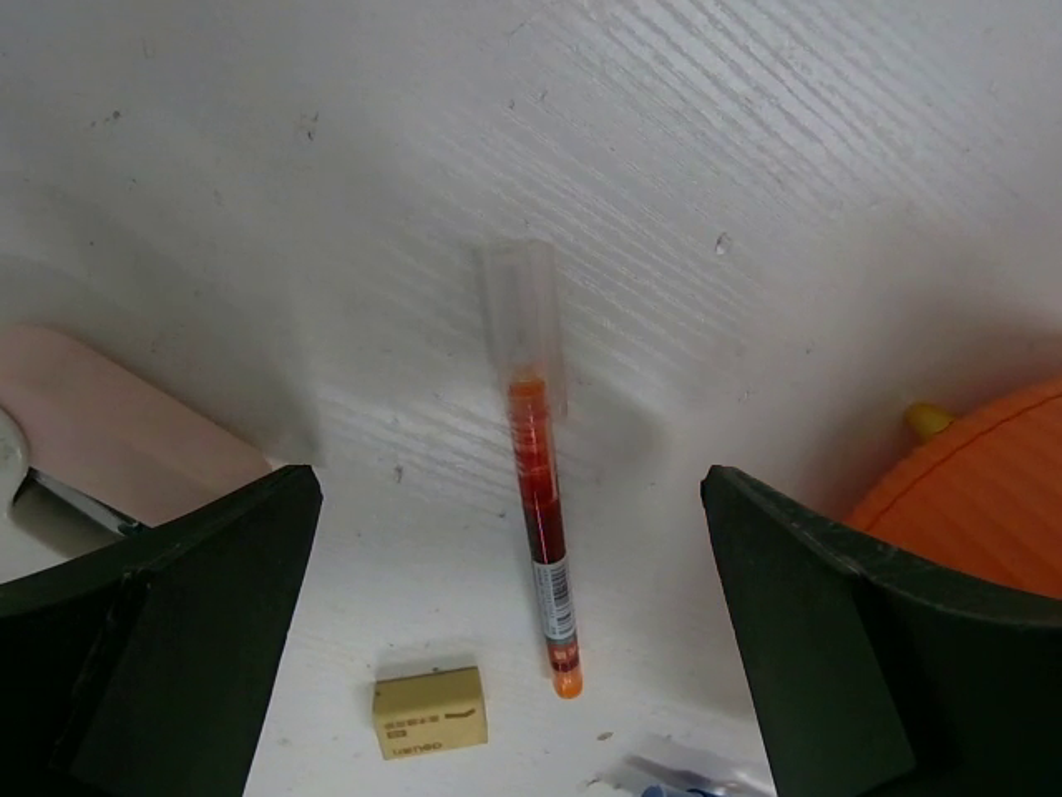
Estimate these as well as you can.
Operator: Can the hand, opened 0.8 in, get around the tan cube located at 433,713? Return a boolean.
Robot: False
Operator: How far apart, point to point, are the tan cube located at 433,713 and the pen located at 518,269? Roughly is fine.
Robot: Approx. 5 in
